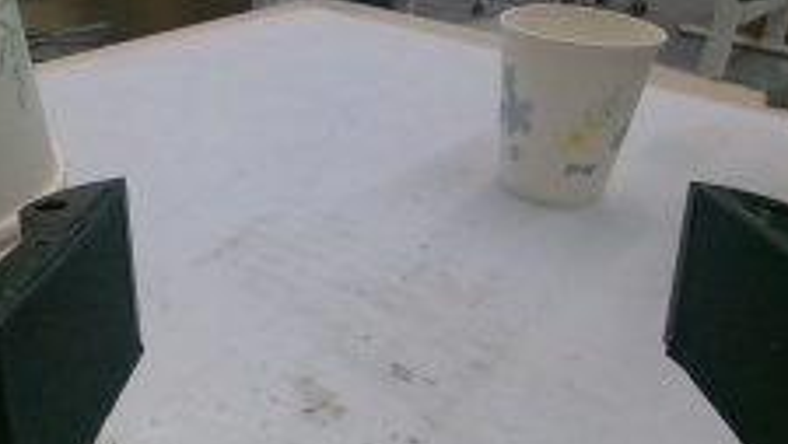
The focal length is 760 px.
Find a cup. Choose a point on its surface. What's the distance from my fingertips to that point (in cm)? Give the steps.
Where the fingertips would meet: at (401, 269), depth ≈ 11.4 cm
Cup: at (576, 50), depth ≈ 31.8 cm
Forward = object depth - fingertip depth = 31.8 - 11.4 = 20.4 cm
Right of the fingertips ≈ 9.1 cm
Down from the fingertips ≈ -7.8 cm
Total distance = sqrt(forward^2 + right^2 + down^2) = sqrt(20.4^2 + 9.1^2 + (-7.8)^2) = 23.7 cm
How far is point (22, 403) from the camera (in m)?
0.070
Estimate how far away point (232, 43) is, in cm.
57.4
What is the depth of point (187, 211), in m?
0.340
